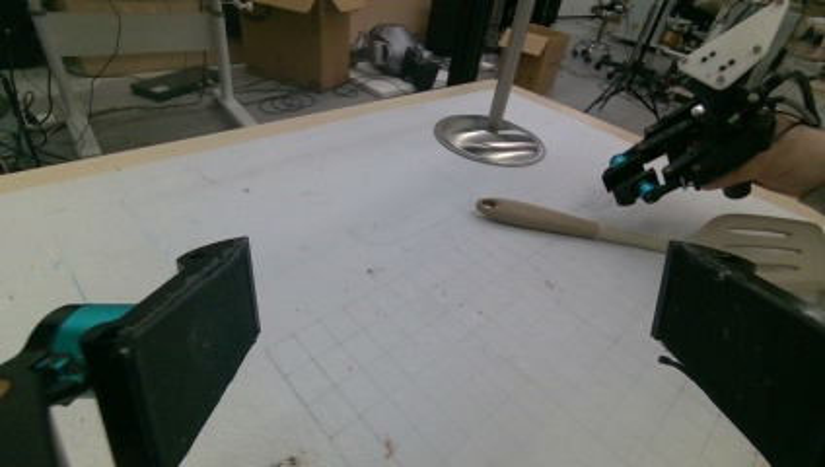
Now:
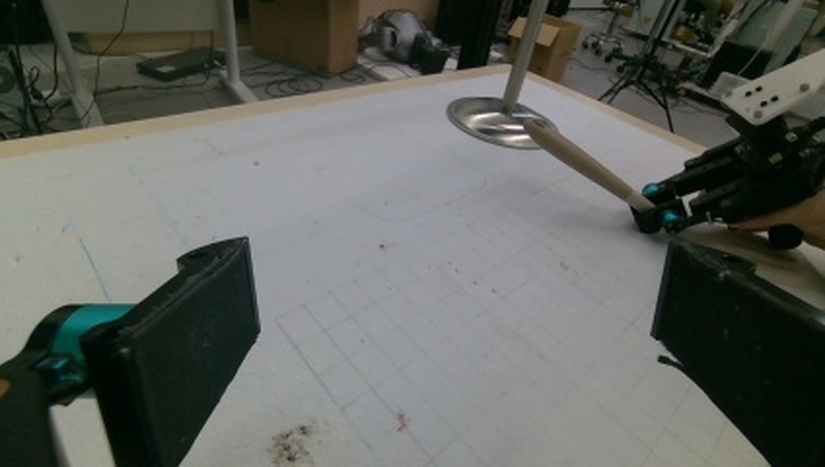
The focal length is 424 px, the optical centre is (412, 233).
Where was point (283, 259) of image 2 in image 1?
[272, 288]
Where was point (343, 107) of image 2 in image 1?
[332, 131]
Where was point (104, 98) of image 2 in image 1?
[98, 120]
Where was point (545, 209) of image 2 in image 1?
[531, 227]
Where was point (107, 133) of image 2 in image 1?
[100, 164]
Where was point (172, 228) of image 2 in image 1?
[163, 260]
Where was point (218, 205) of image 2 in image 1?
[209, 235]
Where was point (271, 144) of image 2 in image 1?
[261, 171]
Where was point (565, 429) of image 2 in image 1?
[549, 450]
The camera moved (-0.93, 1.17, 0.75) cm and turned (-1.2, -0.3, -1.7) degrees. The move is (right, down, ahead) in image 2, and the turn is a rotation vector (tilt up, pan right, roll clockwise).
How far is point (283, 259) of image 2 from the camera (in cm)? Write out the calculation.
Same point in image 1: (272, 288)
Lens distortion: small
Corrected for the turn = (272, 288) rotated by (1.2, 0.3, 1.7) degrees = (273, 275)
Parallax in y = 275 - 259 = 16 px
Pixels from centre = 275 - 233 = 42 px
Depth = (focal length × move down - pixels from centre × move ahead) / parallax = (424 × 1.17 - 42 × 0.75) / 16 = (496.08 - 31.5) / 16 = 464.58 / 16 = 29.0 cm
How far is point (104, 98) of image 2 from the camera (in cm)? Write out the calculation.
Same point in image 1: (98, 120)
Lens distortion: small
Corrected for the turn = (98, 120) rotated by (1.2, 0.3, 1.7) degrees = (103, 102)
Parallax in y = 102 - 98 = 4 px, too small to triangulate
Estimated depth ≈ 172.7 cm
